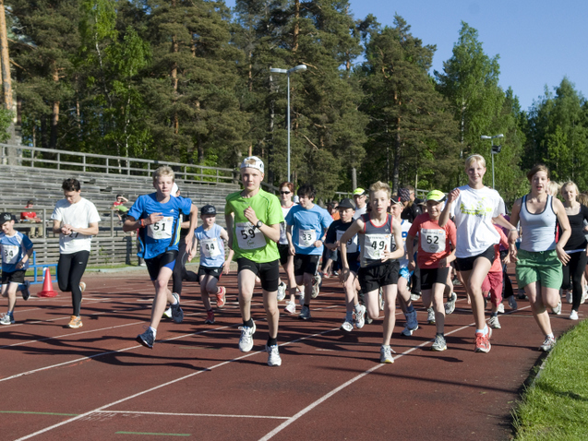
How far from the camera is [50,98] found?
1718 inches

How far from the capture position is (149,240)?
8233 millimetres

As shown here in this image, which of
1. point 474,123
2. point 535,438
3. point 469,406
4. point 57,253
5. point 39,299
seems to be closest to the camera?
point 535,438

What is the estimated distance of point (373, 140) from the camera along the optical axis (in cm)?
5609

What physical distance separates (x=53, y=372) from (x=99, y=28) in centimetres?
4390

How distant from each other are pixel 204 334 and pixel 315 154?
38421 millimetres

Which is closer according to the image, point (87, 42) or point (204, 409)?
point (204, 409)

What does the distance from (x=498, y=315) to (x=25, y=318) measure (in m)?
7.37

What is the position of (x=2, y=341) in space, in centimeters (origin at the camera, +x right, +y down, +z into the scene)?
(-366, 153, 920)

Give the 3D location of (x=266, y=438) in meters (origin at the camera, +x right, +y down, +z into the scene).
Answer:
(-0.18, 1.45, 4.81)

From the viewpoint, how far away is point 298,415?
5345 mm

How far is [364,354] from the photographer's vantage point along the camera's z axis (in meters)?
7.74

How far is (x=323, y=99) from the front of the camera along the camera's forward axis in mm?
46963

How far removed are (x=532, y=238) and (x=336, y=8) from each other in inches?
1997

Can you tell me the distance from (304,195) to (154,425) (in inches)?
242

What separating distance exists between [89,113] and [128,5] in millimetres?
8154

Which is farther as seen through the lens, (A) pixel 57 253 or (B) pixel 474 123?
(B) pixel 474 123

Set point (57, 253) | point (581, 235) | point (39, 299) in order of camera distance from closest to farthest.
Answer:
point (581, 235) < point (39, 299) < point (57, 253)

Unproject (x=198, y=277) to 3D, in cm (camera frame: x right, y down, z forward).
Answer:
(-145, 87, 1107)

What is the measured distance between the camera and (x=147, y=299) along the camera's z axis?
1462 centimetres

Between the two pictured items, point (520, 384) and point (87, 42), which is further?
point (87, 42)

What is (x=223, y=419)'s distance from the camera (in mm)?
5276

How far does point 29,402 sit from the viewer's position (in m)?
5.91
